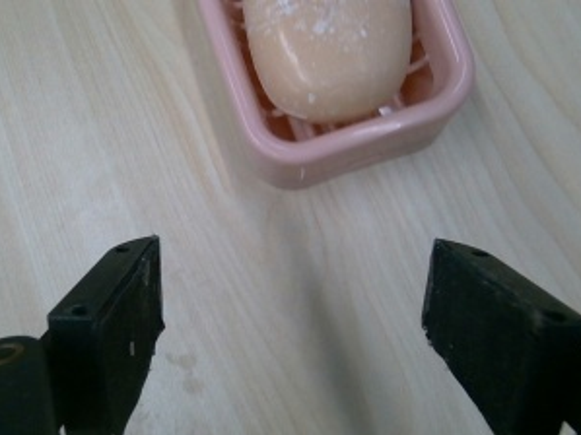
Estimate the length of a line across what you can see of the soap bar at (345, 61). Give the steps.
True size: about 5.2 cm
Edges: (253, 61), (409, 61)
Apparent size = 409 - 253 = 156 px
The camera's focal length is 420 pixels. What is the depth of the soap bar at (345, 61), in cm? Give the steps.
Distance from the camera = focal length * true size / apparent size = 420 * 5.2 / 156 = 14.0 cm
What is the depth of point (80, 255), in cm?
18.0
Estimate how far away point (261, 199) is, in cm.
17.6
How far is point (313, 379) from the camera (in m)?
0.167
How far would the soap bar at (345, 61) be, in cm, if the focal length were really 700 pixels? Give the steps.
Distance from the camera = focal length * true size / apparent size = 700 * 5.2 / 156 = 23.3 cm
